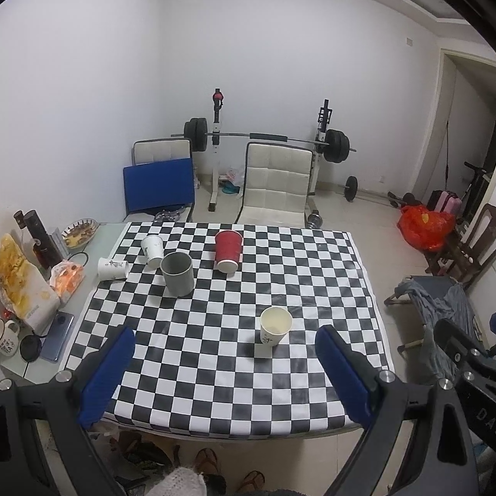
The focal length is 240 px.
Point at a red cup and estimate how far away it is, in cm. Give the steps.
Position in the image: (229, 250)
Edge pixels: (215, 252), (241, 252)
Apparent size = 241 - 215 = 26 px
True size: about 7.7 cm
Depth = focal length * true size / apparent size = 240 * 7.7 / 26 = 71.1 cm
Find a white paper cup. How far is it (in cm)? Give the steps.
Position in the image: (275, 326)
Edge pixels: (259, 326), (291, 326)
Apparent size = 291 - 259 = 32 px
True size: about 7.6 cm
Depth = focal length * true size / apparent size = 240 * 7.6 / 32 = 57.0 cm
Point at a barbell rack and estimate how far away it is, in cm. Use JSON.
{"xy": [261, 136], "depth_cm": 206.7}
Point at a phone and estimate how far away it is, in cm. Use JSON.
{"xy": [58, 337], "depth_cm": 50.9}
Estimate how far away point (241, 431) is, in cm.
39.6
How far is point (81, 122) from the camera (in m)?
0.803
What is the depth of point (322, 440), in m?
0.892
